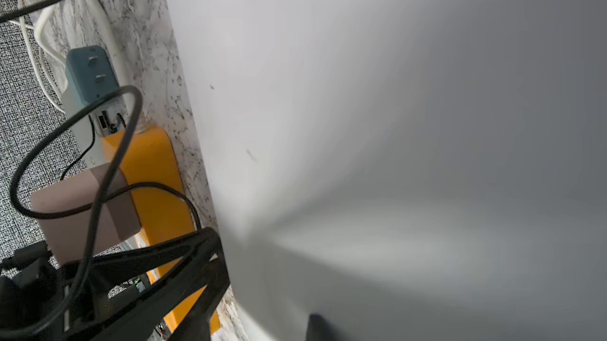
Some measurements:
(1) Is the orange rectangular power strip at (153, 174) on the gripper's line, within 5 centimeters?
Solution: no
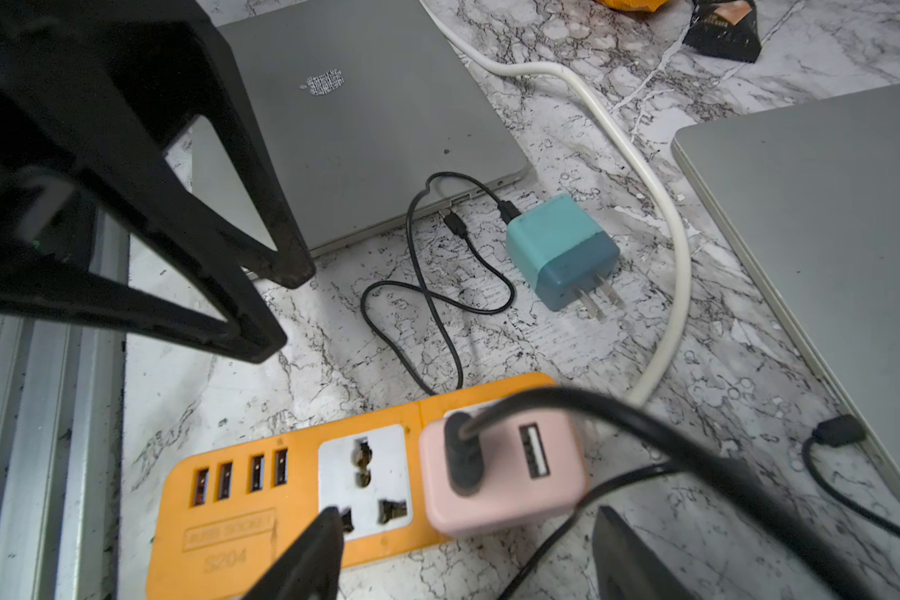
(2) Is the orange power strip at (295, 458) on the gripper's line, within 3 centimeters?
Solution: no
